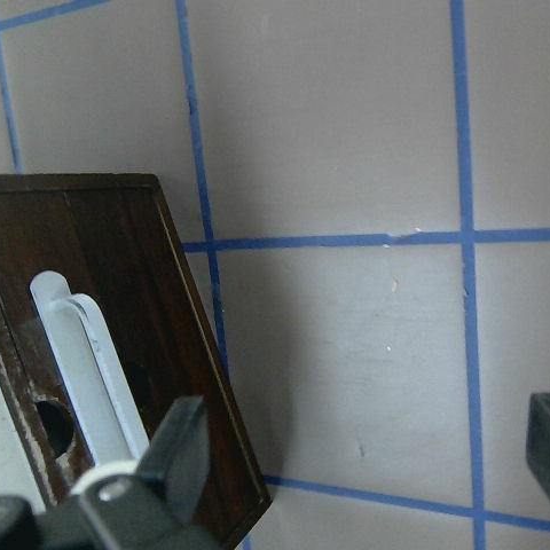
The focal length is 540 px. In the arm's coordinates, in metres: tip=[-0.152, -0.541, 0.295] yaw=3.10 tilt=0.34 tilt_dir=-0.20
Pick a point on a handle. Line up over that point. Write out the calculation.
Handle: at (72, 320)
Where the gripper would land: (467, 269)
Offset right in the picture: about -0.249 m
Offset up in the picture: about -0.022 m
Picture right, in the arm's axes = (cos(yaw), sin(yaw)) = (cos(3.10), sin(3.10)) = (-0.999, 0.042)
Picture up, in the arm's axes = (-sin(yaw), cos(yaw)) = (-0.042, -0.999)
Move = offset right * picture right + offset up * picture up = -0.249 * (-0.999, 0.042) + (-0.022) * (-0.042, -0.999) = (0.250, 0.012) m
Goal = tip + move = (-0.152, -0.541) + (0.250, 0.012) = (0.098, -0.529) m
Length of the move = sqrt(0.250^2 + 0.012^2) = 0.250 m
Lined up before the move (within 0.02 m)? 0.250 >= 0.02, so no
